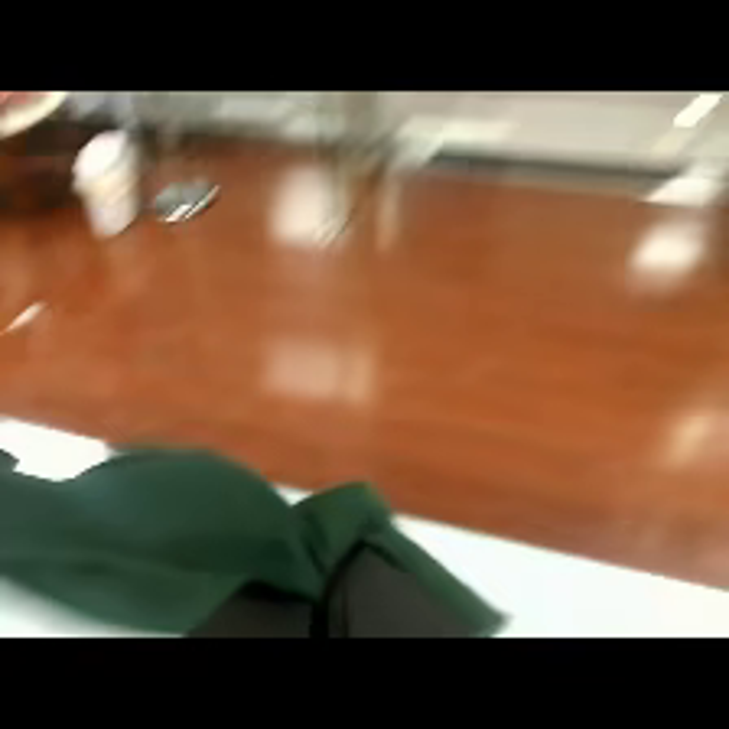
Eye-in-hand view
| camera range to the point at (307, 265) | 1.24 m |
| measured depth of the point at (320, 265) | 1.23 m |
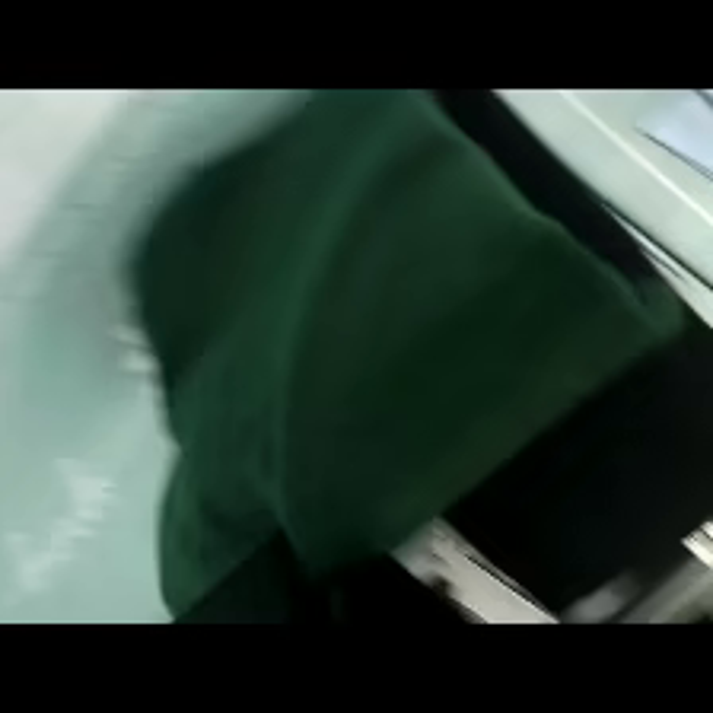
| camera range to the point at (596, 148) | 0.40 m |
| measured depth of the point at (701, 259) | 0.41 m |
